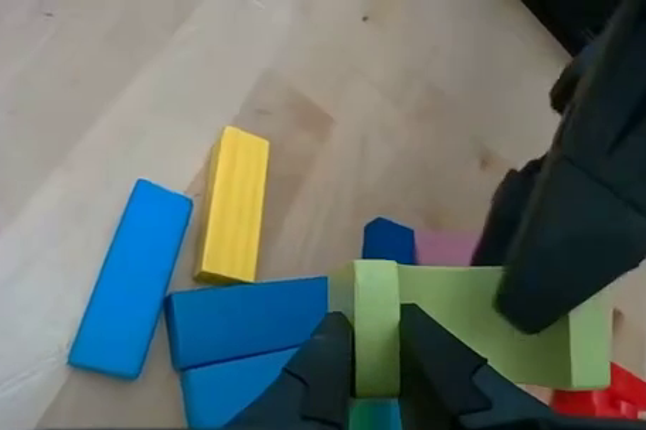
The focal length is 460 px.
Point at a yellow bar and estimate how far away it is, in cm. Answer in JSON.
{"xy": [235, 188], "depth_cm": 20.6}
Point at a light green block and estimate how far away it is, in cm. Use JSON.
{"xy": [557, 359], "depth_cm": 10.8}
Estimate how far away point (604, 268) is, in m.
0.10
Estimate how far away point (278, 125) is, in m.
0.25
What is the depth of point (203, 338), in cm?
17.9
